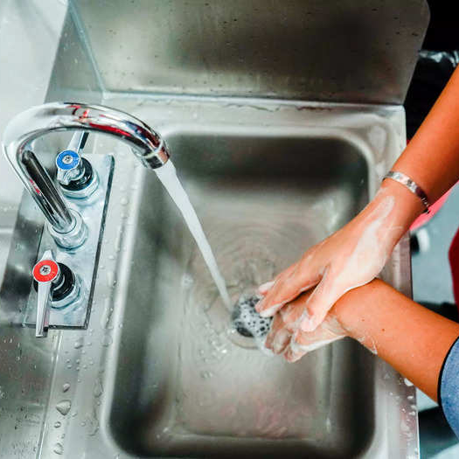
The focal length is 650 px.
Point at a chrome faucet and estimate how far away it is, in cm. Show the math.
Location: (71, 202)
Edges: (43, 335), (85, 104)
Apparent size = √((85 - 43)² + (335 - 104)²) = 235 px
Actual size ≈ 19.7 cm
Distance from the camera = focal length · actual size / apparent size = 650 · 19.7 / 235 = 54.5 cm
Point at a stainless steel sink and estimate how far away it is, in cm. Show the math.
Location: (193, 322)
Edges: (219, 453), (256, 133)
Apparent size = √((256 - 219)² + (453 - 133)²) = 322 px
Actual size ≈ 36.9 cm
Distance from the camera = focal length · actual size / apparent size = 650 · 36.9 / 322 = 74.5 cm
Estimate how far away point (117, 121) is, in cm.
45.8
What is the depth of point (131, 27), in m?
0.681
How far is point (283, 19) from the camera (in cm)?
67.0
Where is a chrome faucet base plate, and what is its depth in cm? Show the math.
Location: (80, 253)
Edges: (56, 327), (107, 156)
Apparent size = √((107 - 56)² + (327 - 156)²) = 178 px
Actual size ≈ 15.8 cm
Distance from the camera = focal length · actual size / apparent size = 650 · 15.8 / 178 = 57.7 cm
